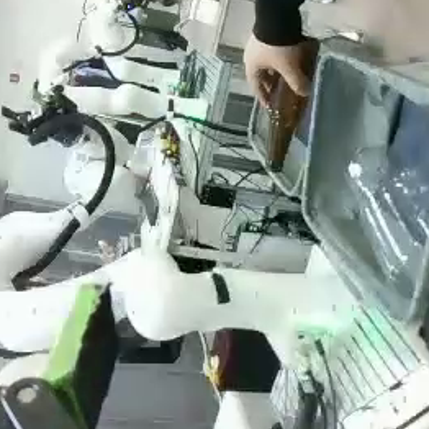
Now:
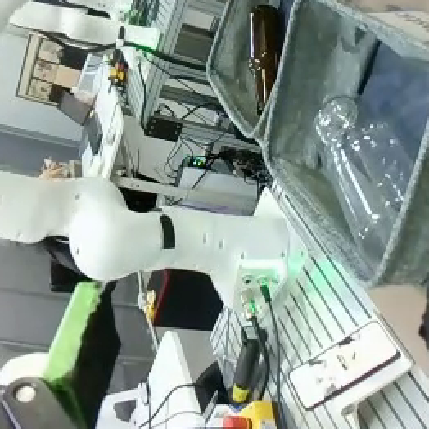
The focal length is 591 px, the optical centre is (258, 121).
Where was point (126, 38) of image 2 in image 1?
[176, 110]
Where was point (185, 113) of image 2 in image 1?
[239, 180]
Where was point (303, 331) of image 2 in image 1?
[358, 380]
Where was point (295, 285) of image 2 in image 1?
[348, 337]
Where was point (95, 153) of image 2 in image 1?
[153, 224]
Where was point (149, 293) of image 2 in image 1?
[213, 359]
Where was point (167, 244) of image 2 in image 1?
[220, 302]
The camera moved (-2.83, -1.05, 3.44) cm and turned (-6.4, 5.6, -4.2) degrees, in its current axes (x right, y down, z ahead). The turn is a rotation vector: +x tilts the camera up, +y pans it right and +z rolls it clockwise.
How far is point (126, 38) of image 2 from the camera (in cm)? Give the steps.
Same point in image 1: (176, 110)
Lens distortion: small
Without the rotation = (176, 110) rotated by (6.4, -5.6, 4.2) degrees = (119, 34)
Parallax in x = 119 − 126 = -7 px, too small to triangulate
Depth by eye ≈ 227.4 cm
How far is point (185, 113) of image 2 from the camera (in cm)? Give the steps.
Same point in image 1: (239, 180)
Lens distortion: small
Without the rotation = (239, 180) rotated by (6.4, -5.6, 4.2) degrees = (179, 110)
Parallax in x = 179 − 185 = -6 px, too small to triangulate
Depth by eye ≈ 253.6 cm
